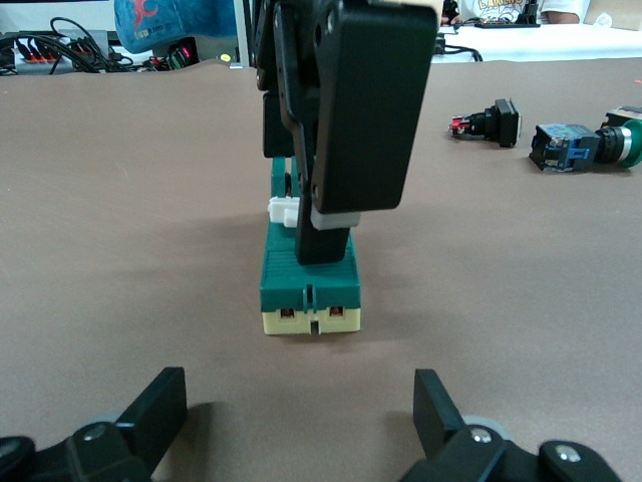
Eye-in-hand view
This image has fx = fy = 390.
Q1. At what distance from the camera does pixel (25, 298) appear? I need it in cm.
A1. Relative to the camera, pixel (25, 298) sits at a depth of 20.1 cm.

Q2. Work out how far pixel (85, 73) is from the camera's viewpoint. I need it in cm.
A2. From where the picture was taken, pixel (85, 73) is about 68.0 cm away.

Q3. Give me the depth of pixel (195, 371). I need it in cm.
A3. Pixel (195, 371) has a depth from the camera of 16.3 cm.

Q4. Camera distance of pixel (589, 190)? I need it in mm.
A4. The camera sees pixel (589, 190) at a depth of 295 mm.

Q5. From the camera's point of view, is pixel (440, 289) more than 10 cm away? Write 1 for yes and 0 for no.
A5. 1

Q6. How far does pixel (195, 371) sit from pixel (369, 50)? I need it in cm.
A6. Measured in 3D, the distance from pixel (369, 50) to pixel (195, 371) is 13.8 cm.

